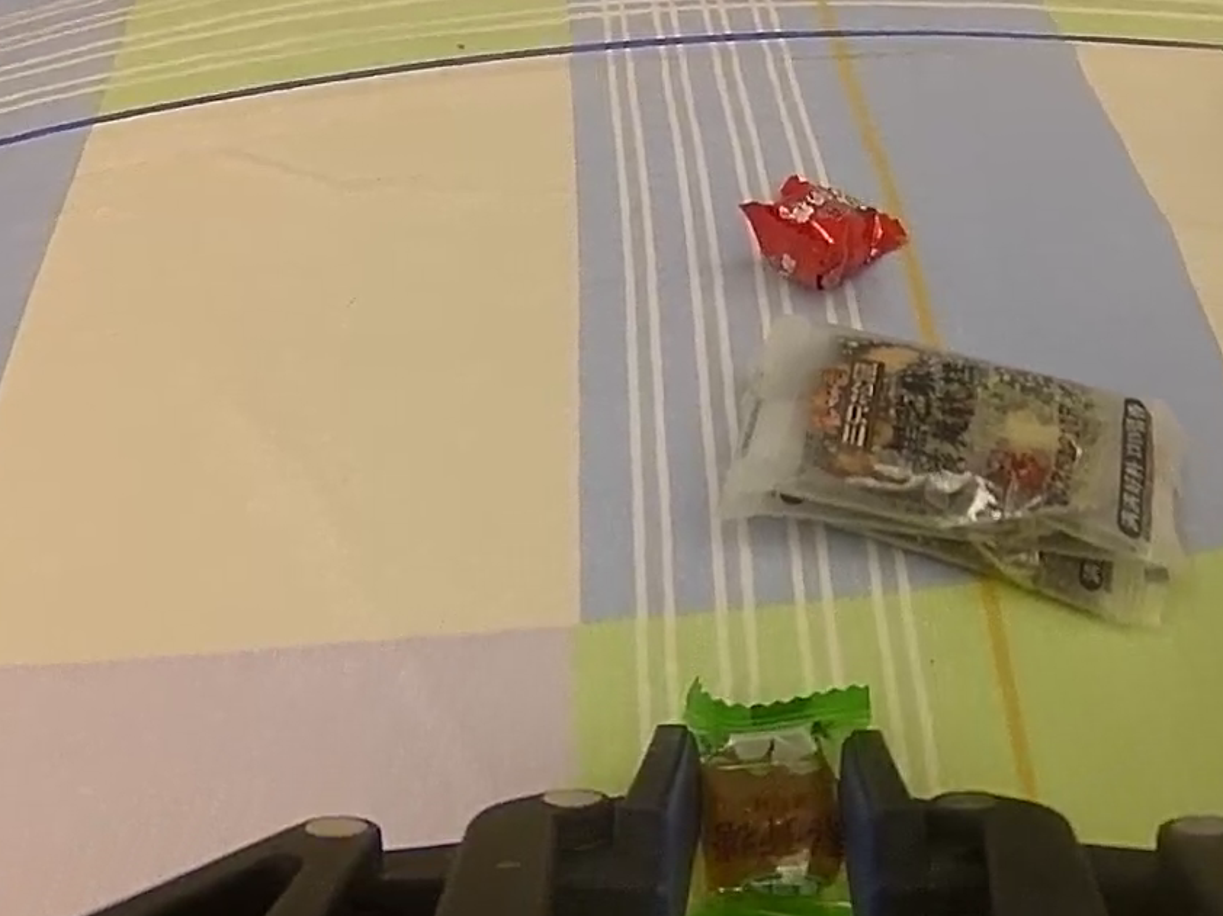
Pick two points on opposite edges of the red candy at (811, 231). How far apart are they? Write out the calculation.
Physical span ≈ 2.5 cm
Endpoints: (766, 259), (859, 203)
Span in pixels = sqrt((859 - 766)^2 + (259 - 203)^2) = 109 px
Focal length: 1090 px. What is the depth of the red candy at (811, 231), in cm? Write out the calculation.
Depth = focal length * physical span / span in pixels = 1090 * 2.5 / 109 = 25.0 cm
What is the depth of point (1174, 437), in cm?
20.9
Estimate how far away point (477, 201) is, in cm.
25.0
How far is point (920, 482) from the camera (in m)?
0.19
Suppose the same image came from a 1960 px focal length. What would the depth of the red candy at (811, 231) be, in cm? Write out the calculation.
Depth = focal length * physical span / span in pixels = 1960 * 2.5 / 109 = 45.0 cm
